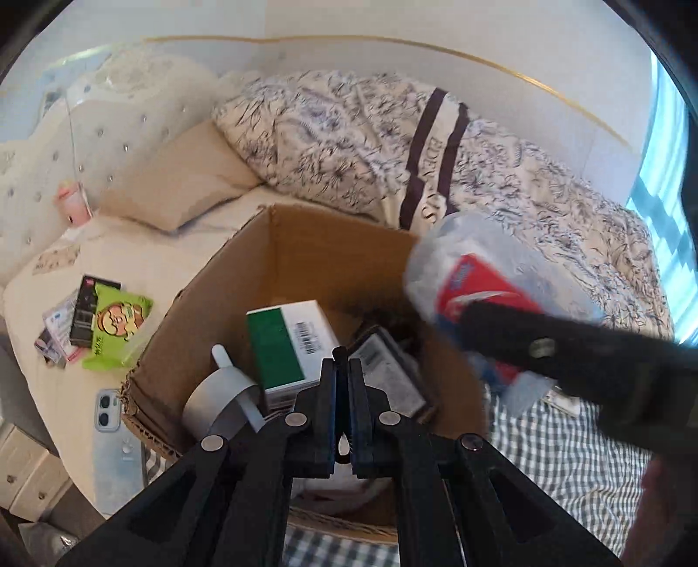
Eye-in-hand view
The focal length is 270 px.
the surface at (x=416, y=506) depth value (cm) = 4.1
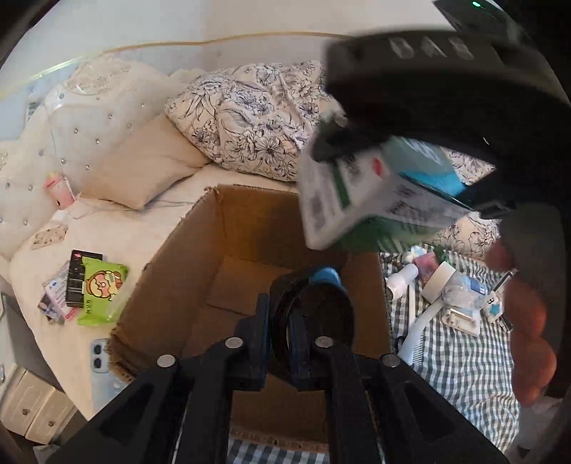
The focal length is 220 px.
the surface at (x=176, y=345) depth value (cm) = 23.7
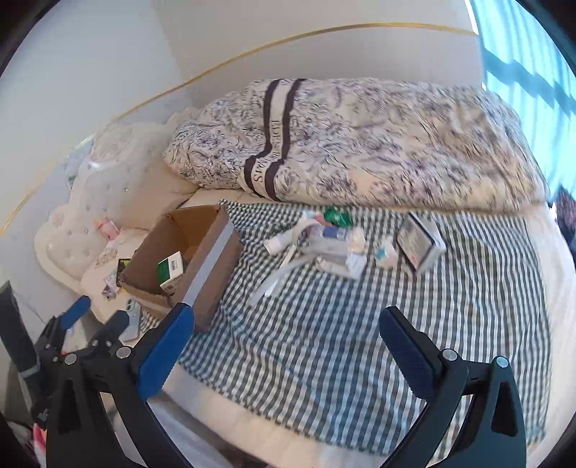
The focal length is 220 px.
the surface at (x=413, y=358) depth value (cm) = 6.9
